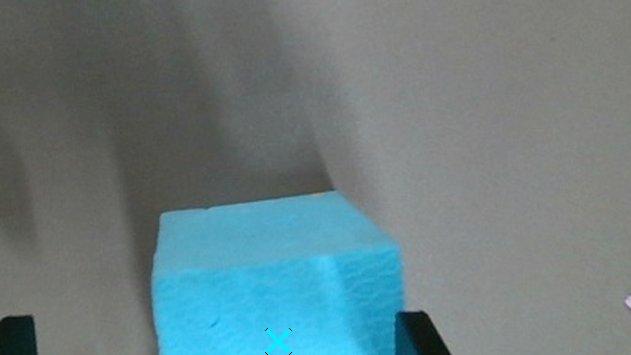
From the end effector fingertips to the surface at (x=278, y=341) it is 0.03 m.
